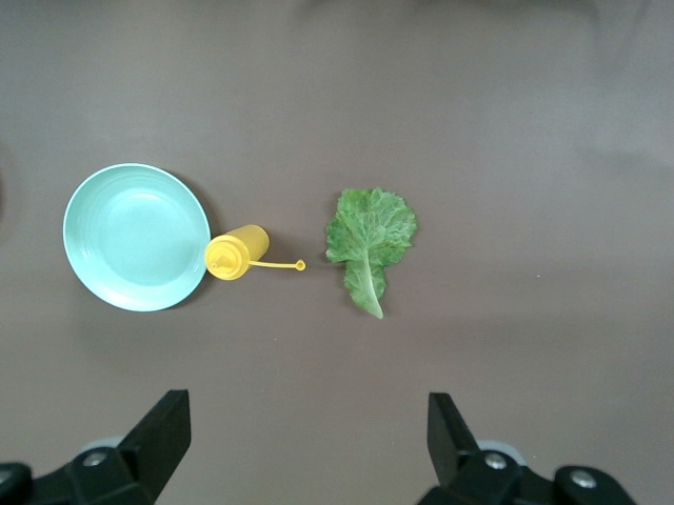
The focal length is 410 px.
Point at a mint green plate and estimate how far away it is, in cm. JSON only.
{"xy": [137, 234], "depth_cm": 55.8}
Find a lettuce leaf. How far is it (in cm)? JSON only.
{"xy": [371, 230], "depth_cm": 54.1}
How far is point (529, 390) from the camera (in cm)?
59.4
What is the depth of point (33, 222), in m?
0.562
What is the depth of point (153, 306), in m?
0.556
